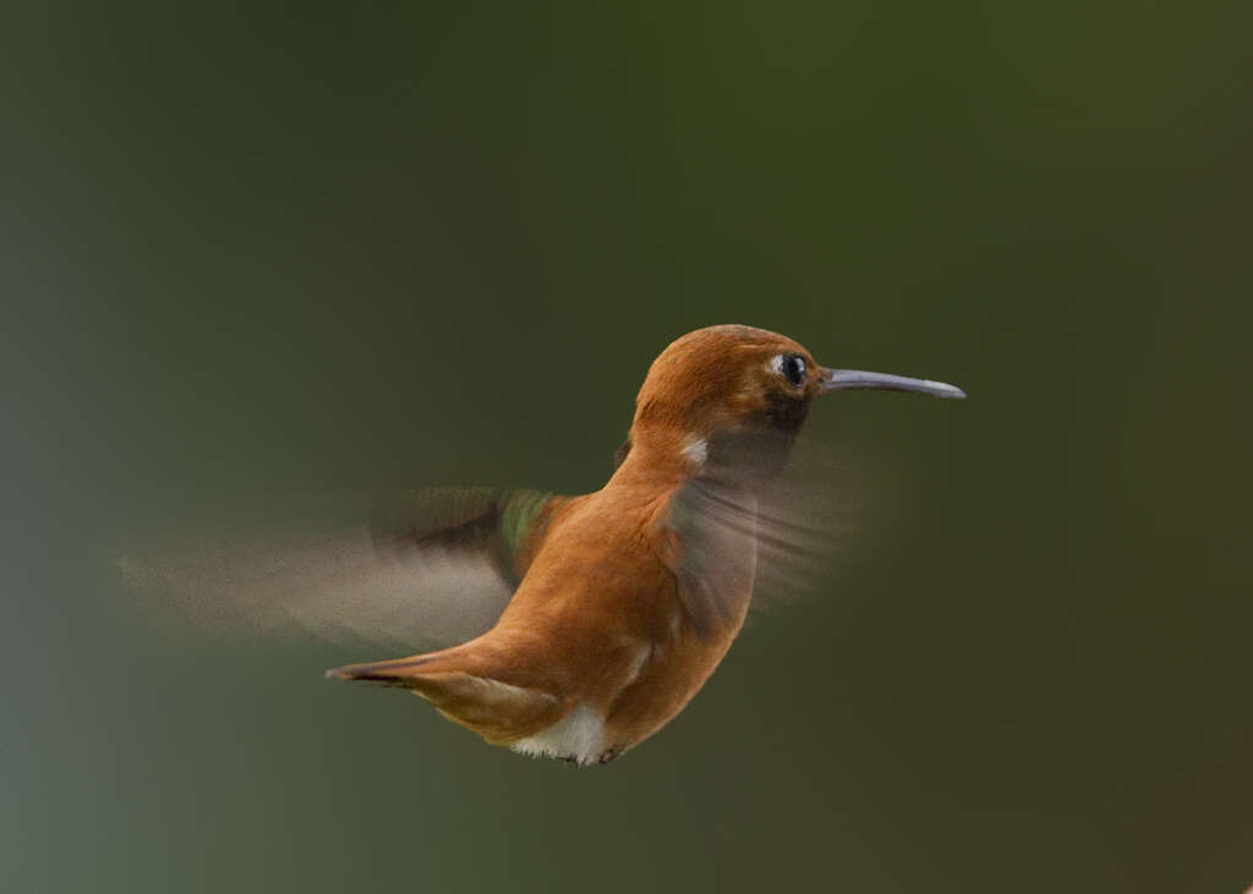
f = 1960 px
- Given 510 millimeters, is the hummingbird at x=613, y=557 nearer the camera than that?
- Yes.
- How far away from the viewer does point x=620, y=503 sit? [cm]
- The camera is 21.9 centimeters from point x=620, y=503.
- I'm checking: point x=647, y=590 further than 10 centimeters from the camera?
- Yes.
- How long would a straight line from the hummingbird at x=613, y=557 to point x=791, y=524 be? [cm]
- About 2.4 centimeters, straight-line.
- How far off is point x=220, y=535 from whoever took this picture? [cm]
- It's about 21.1 centimeters away.
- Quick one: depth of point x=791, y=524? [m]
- About 0.200 meters.
